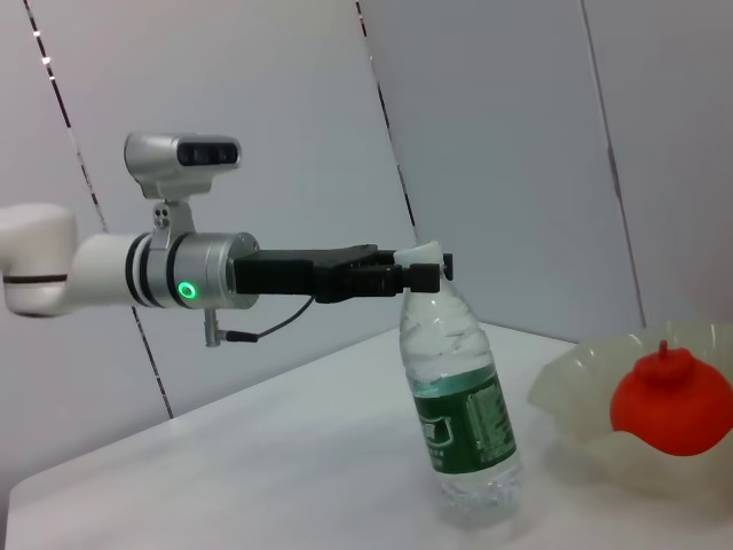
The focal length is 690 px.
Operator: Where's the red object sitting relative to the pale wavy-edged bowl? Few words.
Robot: In the bowl
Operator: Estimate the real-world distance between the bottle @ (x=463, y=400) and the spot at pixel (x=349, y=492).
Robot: approx. 191 mm
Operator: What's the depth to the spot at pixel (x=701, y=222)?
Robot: approx. 583 mm
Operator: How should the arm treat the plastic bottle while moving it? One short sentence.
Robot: Grip it firmly near the cap without crushing the thin plastic, and keep it steady.
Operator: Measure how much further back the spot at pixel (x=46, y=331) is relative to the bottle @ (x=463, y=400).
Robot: approx. 393 mm
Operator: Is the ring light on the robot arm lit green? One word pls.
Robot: Yes
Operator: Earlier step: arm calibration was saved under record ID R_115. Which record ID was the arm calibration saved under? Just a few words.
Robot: R_115
